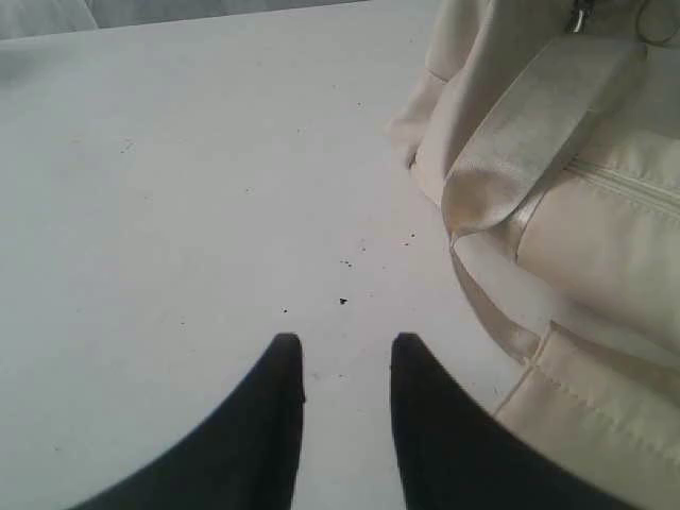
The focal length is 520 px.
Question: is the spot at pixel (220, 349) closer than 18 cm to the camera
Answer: no

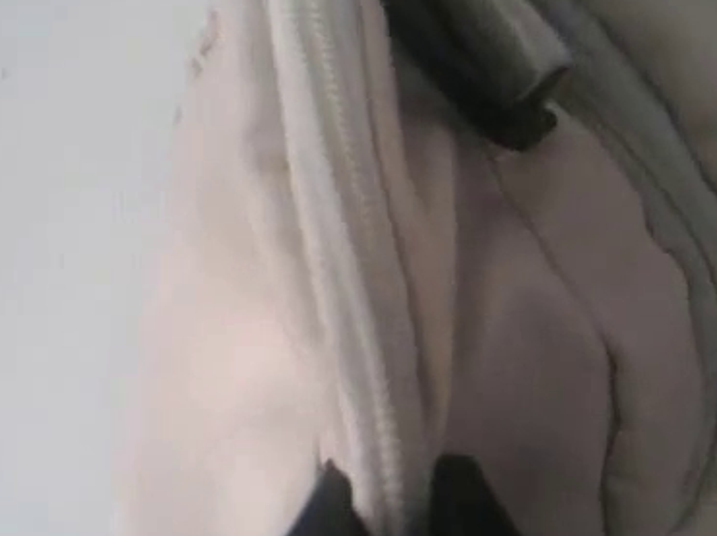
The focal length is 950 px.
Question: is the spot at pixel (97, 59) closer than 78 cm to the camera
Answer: yes

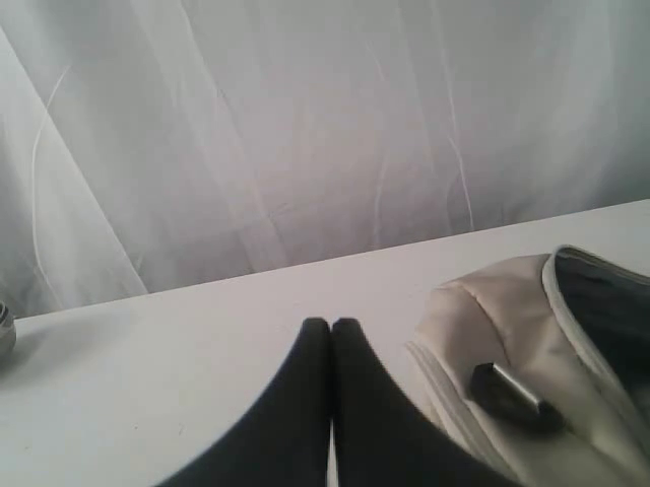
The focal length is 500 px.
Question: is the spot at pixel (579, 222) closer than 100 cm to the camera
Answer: yes

